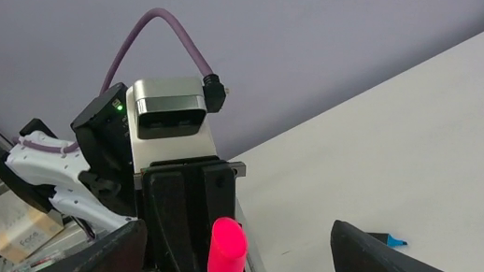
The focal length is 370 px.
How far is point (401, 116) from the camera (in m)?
0.70
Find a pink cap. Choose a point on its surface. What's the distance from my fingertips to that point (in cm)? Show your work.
Where the fingertips would meet: at (237, 228), depth ≈ 14.9 cm
Pink cap: at (229, 247), depth ≈ 17.2 cm
Forward = object depth - fingertip depth = 17.2 - 14.9 = 2.3 cm
Right of the fingertips ≈ -0.4 cm
Down from the fingertips ≈ 1.2 cm
Straight-line distance = √(forward² + right² + down²) = √(2.3² + (-0.4)² + 1.2²) = 2.6 cm
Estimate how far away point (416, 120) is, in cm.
68.2
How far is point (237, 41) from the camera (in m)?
0.68
